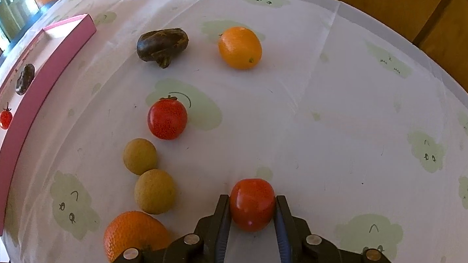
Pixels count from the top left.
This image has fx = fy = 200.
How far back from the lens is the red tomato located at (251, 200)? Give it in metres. ~0.105 m
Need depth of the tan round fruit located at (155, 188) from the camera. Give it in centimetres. ~10.2 cm
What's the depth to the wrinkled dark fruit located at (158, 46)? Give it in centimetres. ~13.5 cm
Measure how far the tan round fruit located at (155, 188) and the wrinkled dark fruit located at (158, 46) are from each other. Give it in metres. ~0.112 m
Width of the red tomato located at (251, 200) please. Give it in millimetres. ~25 mm
